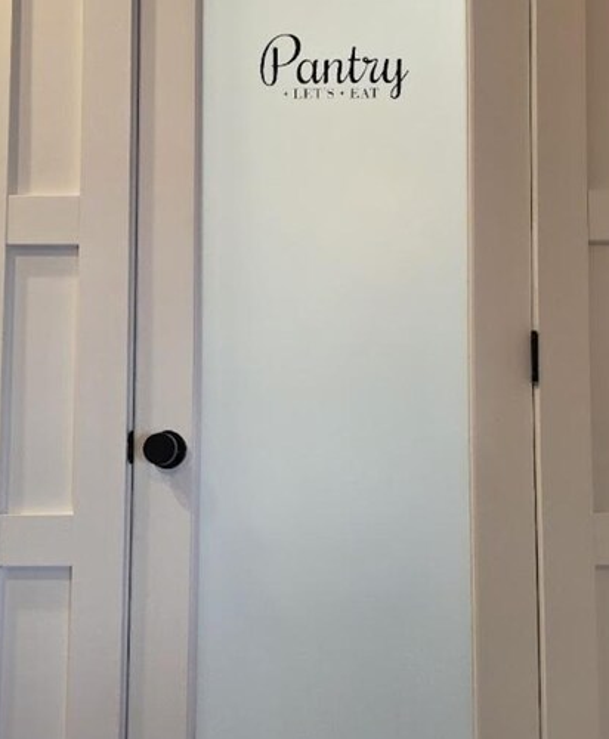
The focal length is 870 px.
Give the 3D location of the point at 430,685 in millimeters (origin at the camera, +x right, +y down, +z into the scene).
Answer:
(231, 576, 1557)

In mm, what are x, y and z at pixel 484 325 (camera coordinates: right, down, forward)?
(332, -80, 1587)

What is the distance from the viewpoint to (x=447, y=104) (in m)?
1.65

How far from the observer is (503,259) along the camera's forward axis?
62.7 inches

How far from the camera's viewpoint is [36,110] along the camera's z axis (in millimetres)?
1704

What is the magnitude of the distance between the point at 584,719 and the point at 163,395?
3.13ft

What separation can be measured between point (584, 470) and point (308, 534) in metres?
0.52

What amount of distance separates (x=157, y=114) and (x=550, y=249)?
2.57ft

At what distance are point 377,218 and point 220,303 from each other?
34 cm

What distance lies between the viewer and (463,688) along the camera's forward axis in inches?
61.0

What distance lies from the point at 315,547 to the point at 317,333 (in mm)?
400

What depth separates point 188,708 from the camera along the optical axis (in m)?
1.57

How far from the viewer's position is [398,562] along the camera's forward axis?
5.20ft

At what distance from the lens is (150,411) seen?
164cm

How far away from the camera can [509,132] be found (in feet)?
5.29

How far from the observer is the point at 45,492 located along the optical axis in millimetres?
1630

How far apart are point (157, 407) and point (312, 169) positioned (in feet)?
1.76

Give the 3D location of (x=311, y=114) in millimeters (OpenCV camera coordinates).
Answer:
(14, -486, 1674)
